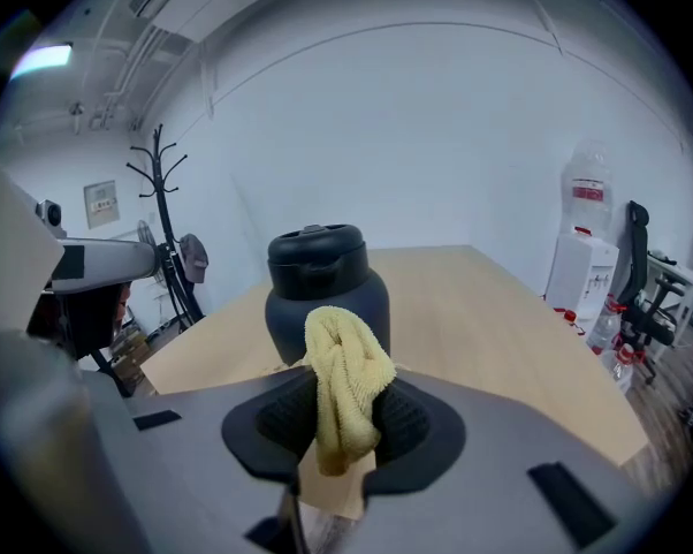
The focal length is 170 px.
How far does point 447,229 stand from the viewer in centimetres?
89.4

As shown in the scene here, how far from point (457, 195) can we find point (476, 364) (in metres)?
0.92

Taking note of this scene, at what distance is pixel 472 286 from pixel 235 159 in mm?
1700

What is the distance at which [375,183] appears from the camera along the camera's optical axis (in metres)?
0.92

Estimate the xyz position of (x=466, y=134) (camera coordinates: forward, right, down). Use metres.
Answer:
(0.675, 0.639, -0.762)

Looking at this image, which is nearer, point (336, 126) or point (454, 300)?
point (454, 300)

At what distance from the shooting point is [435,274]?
57.4 centimetres

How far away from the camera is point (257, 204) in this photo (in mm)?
1188

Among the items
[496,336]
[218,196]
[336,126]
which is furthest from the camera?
[218,196]

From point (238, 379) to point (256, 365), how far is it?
44mm

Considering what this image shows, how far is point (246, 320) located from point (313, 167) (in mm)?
963

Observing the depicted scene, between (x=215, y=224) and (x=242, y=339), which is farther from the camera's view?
(x=215, y=224)

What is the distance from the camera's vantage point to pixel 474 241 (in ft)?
2.83

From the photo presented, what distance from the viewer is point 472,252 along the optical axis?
0.74 metres

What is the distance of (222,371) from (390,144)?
117.3cm

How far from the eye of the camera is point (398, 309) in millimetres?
419

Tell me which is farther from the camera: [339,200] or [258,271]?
[258,271]

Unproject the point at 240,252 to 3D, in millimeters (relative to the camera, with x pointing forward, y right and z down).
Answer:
(1407, -941, -217)

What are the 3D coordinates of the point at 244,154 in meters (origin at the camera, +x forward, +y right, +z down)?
(1.068, -0.770, -0.932)

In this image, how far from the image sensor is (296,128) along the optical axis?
2.995 ft

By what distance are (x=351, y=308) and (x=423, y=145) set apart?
1.05 metres

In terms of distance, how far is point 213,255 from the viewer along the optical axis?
1534mm

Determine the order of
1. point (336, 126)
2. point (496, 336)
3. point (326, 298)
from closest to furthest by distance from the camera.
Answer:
point (326, 298), point (496, 336), point (336, 126)
